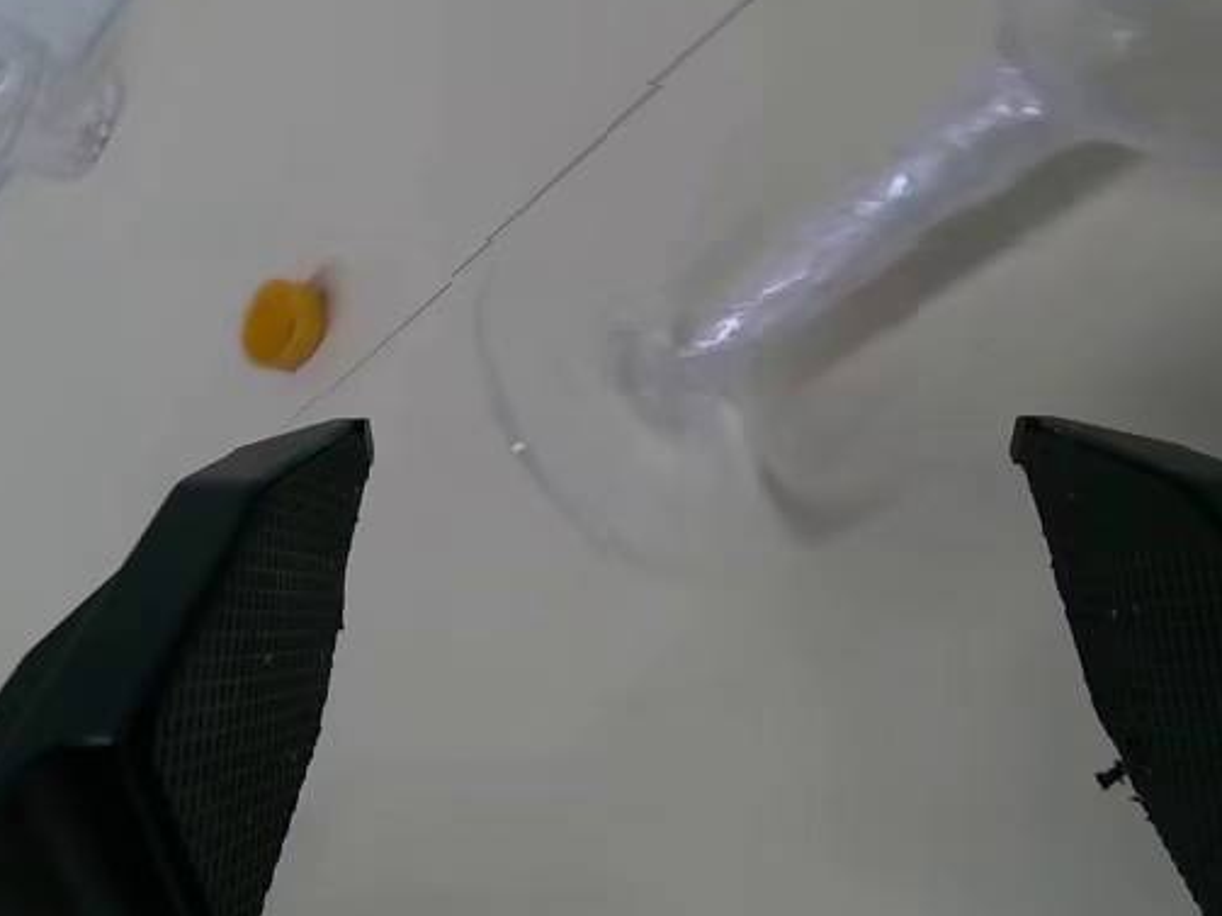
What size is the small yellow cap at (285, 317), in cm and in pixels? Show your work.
Real size ≈ 2.8 cm
Opposite edges: (277, 367), (291, 283)
Size in pixels = √((291 − 277)² + (367 − 283)²) = 85 px
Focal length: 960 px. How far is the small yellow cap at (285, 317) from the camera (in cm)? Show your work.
Depth = focal length × real size ÷ size in pixels = 960 × 2.8 ÷ 85 = 31.6 cm
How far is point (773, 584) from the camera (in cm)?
17.9
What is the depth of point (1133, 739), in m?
0.080
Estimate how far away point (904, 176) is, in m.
0.171
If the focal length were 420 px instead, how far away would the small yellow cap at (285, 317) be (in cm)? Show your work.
Depth = focal length × real size ÷ size in pixels = 420 × 2.8 ÷ 85 = 13.8 cm
